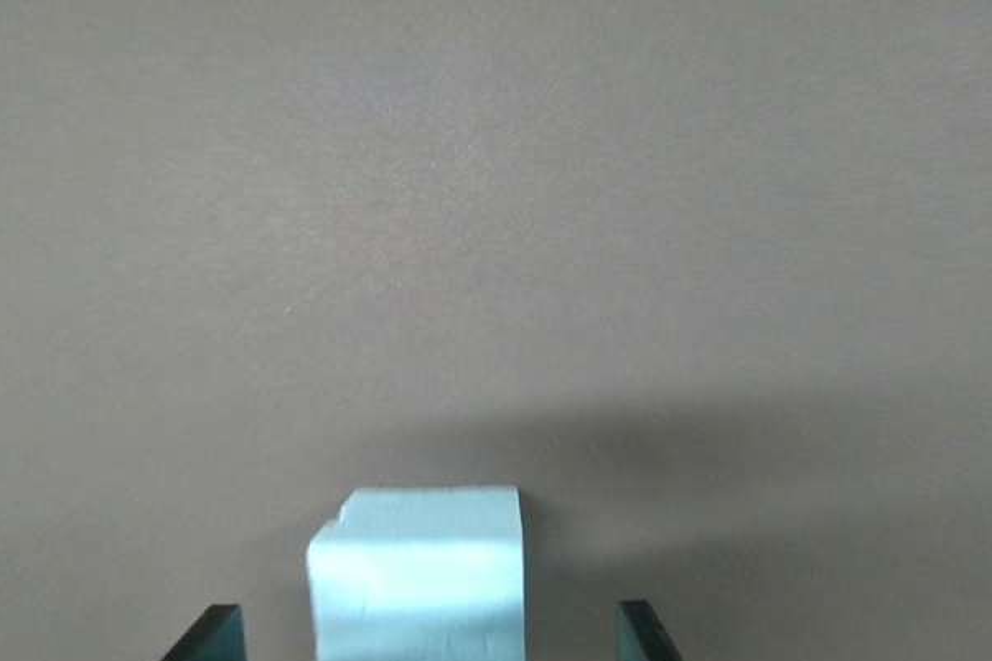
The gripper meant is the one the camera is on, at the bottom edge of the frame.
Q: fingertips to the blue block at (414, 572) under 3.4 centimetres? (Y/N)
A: Y.
